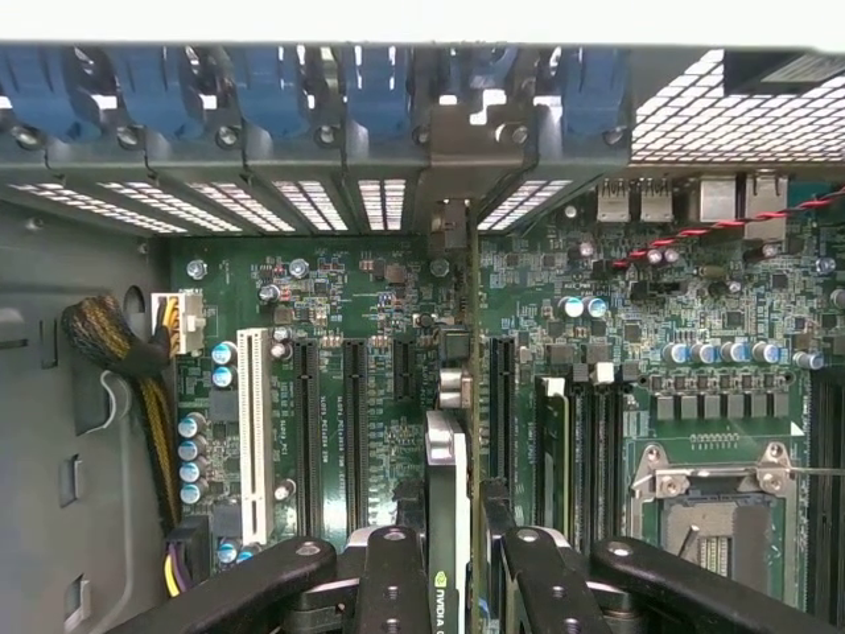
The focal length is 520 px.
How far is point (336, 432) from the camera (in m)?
0.218
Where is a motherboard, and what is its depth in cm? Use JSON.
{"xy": [643, 388], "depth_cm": 22.5}
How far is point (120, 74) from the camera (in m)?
0.092
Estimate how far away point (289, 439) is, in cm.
21.7
